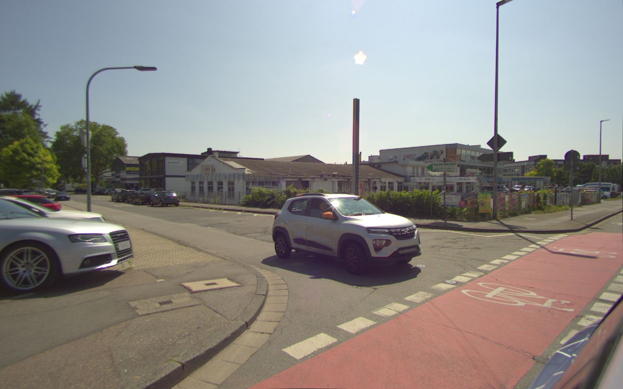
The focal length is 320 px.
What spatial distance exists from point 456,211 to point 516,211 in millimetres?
5006

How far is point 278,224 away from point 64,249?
438 cm

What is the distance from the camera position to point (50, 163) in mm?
47765

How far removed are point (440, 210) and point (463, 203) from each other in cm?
95

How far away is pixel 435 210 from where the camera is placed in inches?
562

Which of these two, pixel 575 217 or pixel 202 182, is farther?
pixel 202 182

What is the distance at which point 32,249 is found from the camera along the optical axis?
13.6 feet

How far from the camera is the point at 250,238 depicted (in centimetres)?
1041

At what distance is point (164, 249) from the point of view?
8.17m

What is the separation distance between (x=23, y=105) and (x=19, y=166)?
36266mm

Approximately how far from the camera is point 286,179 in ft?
120

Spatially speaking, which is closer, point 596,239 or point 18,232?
point 18,232

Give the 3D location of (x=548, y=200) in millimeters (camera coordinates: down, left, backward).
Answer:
(590, -15518, -20717)

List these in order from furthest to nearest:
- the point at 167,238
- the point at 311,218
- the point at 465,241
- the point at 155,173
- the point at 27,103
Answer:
the point at 27,103 > the point at 155,173 > the point at 167,238 > the point at 465,241 > the point at 311,218

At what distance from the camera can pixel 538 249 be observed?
7706 millimetres

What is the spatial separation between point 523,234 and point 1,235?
40.3 ft

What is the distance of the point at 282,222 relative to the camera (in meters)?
7.71

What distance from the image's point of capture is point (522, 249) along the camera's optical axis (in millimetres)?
7848

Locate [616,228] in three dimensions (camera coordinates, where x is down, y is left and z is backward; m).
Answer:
(1.40, -12.10, -12.59)

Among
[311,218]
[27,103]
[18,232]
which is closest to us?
[18,232]

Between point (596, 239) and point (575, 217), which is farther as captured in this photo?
point (575, 217)

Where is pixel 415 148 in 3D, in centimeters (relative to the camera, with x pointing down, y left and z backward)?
(-939, -2513, -7458)

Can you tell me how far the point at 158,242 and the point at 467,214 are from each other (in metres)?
11.8
